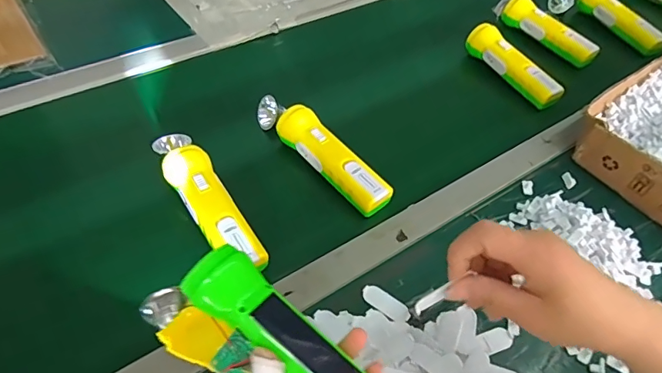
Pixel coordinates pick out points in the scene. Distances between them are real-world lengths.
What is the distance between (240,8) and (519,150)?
51.0 centimetres

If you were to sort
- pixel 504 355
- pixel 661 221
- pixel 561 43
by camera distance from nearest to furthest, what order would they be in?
pixel 504 355 → pixel 661 221 → pixel 561 43

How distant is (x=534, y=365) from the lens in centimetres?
43.1

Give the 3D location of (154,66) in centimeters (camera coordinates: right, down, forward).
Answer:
(-26.0, -17.6, 68.3)

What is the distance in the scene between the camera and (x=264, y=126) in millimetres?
613

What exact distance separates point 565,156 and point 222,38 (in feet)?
1.738

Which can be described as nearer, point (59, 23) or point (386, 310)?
point (386, 310)

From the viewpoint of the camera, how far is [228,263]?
0.314 m

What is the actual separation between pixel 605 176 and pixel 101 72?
687 mm

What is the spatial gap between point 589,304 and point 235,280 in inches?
8.89

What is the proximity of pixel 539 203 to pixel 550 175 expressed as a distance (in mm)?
64

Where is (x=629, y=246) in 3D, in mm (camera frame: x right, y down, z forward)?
(332, 67, 518)

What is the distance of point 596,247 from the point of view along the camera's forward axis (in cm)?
48.7

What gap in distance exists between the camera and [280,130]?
57.9 centimetres

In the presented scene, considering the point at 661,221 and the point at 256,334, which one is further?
the point at 661,221

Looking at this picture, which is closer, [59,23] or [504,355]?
[504,355]

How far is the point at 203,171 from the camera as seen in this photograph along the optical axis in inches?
20.00

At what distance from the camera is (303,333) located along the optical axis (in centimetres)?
31.1

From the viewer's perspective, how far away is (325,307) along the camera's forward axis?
446 mm

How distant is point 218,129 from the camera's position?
0.675 m

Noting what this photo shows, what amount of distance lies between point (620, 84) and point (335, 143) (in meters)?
0.386

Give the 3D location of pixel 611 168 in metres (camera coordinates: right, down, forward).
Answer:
(0.340, -0.022, 0.564)

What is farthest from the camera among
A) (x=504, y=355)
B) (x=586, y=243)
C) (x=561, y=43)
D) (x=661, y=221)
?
(x=561, y=43)
